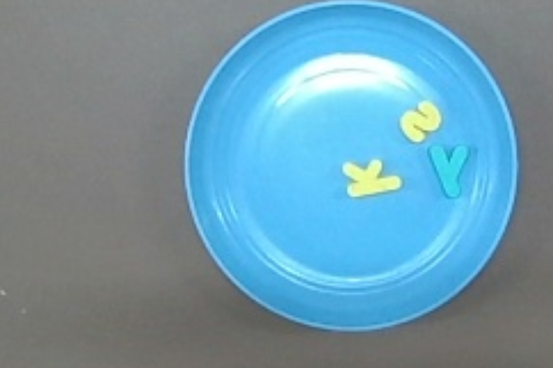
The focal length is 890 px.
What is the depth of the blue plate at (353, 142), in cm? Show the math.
Physical size ≈ 19.6 cm
Edge pixels: (186, 165), (517, 165)
Apparent size = 517 − 186 = 331 px
Depth = focal length × physical size / apparent size = 890 × 19.6 / 331 = 52.7 cm
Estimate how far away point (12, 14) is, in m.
0.547
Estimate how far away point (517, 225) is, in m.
0.551
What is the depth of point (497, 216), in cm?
52.8
